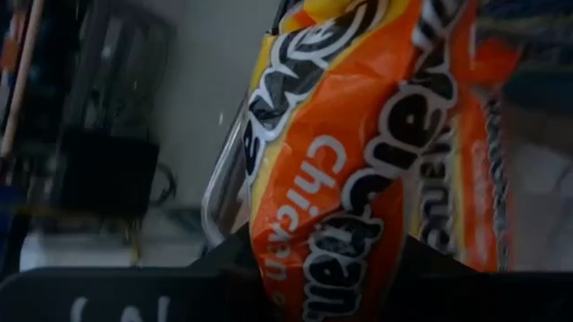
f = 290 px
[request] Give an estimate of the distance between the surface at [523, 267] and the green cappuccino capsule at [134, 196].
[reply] Not found
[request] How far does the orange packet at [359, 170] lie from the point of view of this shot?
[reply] 5.5 cm
